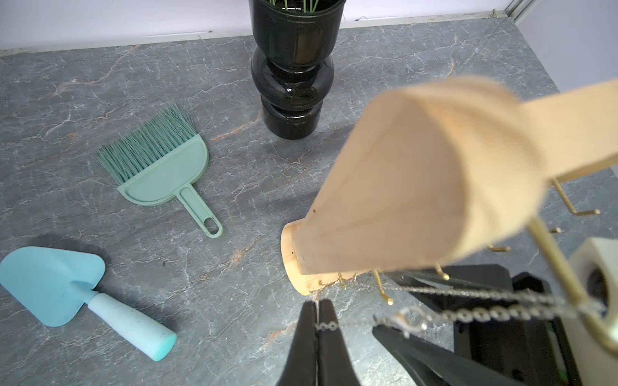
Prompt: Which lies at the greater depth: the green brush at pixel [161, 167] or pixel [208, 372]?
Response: the green brush at pixel [161, 167]

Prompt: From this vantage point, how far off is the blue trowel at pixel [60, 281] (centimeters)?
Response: 24.6 cm

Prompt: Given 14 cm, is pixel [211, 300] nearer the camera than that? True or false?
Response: false

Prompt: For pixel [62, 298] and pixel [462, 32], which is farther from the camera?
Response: pixel [462, 32]

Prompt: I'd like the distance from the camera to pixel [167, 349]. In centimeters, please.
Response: 22.7 cm

